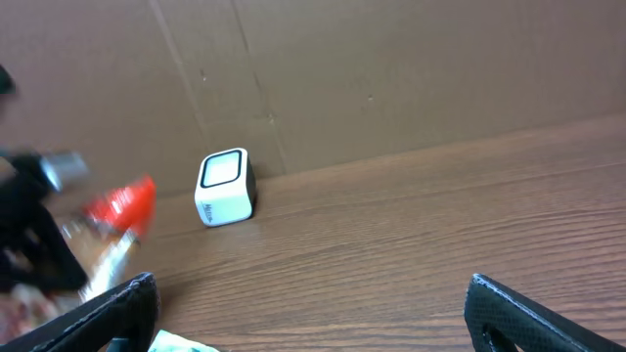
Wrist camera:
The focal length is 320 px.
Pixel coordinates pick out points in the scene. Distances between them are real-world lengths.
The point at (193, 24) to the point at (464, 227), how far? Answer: Roughly 21.4 in in a straight line.
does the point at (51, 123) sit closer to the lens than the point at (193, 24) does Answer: No.
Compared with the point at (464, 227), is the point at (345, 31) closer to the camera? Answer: No.
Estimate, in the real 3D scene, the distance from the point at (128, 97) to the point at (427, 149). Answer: About 23.6 in, straight-line.
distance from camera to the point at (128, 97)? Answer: 24.9 in, roughly.
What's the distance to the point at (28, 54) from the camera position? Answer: That's 24.3 in.
